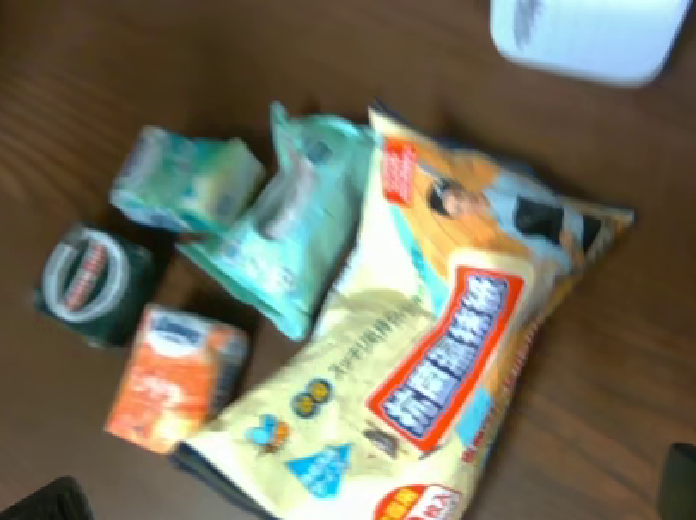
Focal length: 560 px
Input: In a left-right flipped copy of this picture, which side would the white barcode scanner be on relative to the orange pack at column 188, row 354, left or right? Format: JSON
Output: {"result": "left"}
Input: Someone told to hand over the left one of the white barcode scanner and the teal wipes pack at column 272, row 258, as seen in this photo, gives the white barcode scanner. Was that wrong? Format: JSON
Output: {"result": "yes"}
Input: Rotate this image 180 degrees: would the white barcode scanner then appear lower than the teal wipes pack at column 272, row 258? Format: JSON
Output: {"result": "yes"}
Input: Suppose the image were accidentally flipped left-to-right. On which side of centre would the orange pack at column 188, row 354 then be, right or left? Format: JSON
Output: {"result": "right"}
